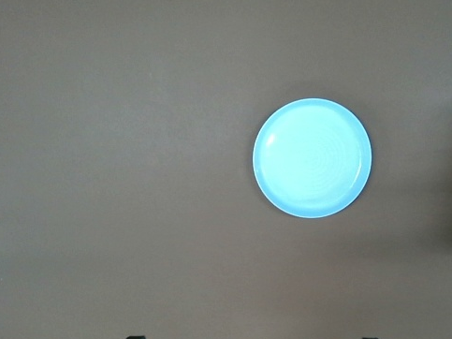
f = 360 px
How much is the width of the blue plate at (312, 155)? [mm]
185
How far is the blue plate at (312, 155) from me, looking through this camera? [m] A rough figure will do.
0.58
